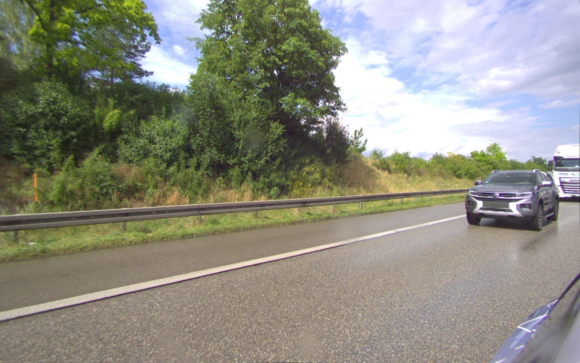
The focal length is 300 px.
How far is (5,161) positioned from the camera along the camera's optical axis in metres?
9.50

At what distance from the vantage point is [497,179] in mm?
11219

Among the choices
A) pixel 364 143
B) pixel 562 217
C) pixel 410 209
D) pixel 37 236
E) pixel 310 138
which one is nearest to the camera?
pixel 37 236

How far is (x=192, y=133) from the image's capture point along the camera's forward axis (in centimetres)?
1334

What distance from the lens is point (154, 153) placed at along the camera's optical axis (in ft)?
39.3

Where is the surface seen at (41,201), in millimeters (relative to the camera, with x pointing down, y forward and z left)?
(647, 8687, 7084)

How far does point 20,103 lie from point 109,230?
19.5 feet

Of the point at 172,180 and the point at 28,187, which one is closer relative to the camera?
the point at 28,187

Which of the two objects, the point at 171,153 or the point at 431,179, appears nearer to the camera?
the point at 171,153

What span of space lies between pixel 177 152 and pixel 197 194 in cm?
206

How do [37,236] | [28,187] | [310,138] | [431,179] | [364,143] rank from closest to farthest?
[37,236]
[28,187]
[310,138]
[364,143]
[431,179]

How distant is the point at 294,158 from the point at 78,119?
10391 millimetres

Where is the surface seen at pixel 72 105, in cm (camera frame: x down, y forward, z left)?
(-243, 1047, 746)

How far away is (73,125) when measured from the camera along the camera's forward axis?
10.2m

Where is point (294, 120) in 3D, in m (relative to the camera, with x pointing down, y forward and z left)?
(-3.29, 17.90, -0.47)

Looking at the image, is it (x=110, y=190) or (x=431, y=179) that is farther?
(x=431, y=179)

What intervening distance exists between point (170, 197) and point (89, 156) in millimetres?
2959

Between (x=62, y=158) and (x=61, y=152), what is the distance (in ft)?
0.76

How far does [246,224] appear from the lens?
904cm

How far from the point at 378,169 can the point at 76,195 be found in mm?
24566

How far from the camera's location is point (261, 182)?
47.0ft

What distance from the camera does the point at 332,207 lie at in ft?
50.9

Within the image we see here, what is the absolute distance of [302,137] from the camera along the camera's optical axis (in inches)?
823
